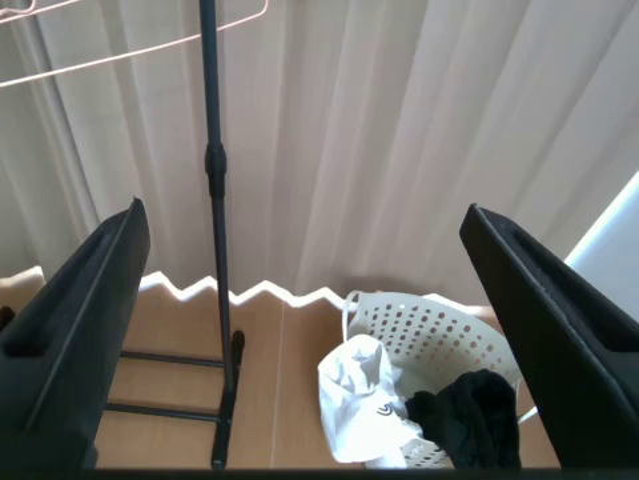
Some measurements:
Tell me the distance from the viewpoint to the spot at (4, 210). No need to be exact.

1206 mm

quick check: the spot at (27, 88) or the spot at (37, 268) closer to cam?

The spot at (27, 88)

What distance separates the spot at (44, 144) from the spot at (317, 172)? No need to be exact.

718 mm

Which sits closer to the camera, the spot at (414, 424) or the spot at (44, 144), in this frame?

The spot at (414, 424)

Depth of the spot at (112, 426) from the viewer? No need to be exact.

1122 mm

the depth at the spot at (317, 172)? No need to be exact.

1125 mm

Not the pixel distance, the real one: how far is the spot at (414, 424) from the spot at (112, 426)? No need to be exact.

794 mm

